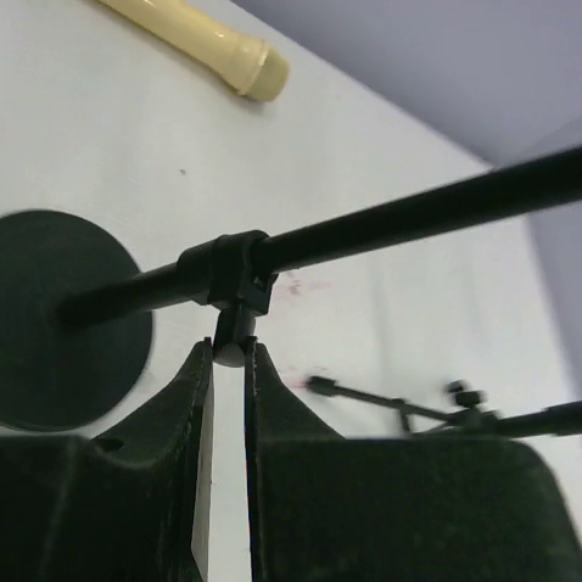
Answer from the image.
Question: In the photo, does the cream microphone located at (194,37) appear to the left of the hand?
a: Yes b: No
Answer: a

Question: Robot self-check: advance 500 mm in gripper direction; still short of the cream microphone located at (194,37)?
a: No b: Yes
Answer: a

